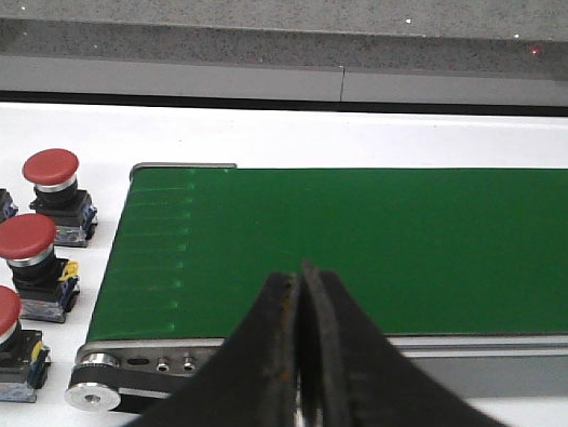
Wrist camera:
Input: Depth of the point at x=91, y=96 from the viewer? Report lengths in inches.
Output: The depth is 23.3 in.
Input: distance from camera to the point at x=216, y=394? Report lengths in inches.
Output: Around 2.8 in.
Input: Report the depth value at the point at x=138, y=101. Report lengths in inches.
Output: The depth is 23.4 in.
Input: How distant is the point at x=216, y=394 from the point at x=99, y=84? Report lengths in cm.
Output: Looks like 57.0 cm.
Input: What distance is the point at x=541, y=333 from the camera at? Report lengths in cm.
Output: About 31.0 cm.
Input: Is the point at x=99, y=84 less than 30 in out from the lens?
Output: Yep.
